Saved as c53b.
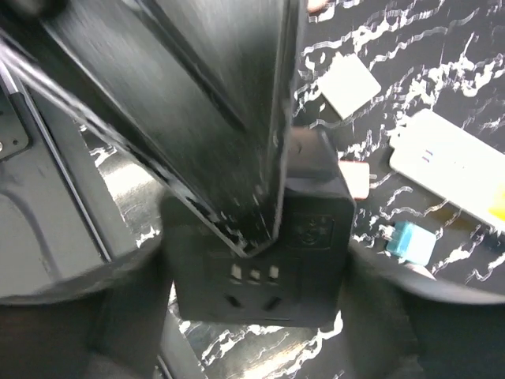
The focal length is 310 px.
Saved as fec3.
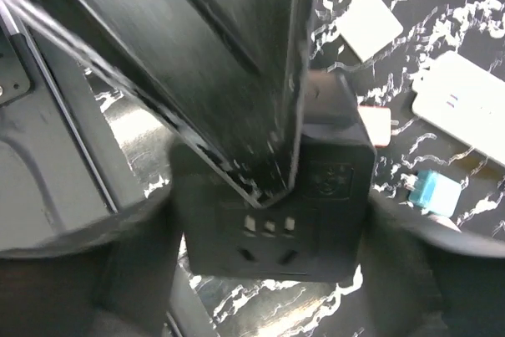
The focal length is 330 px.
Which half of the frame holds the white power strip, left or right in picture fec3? Right
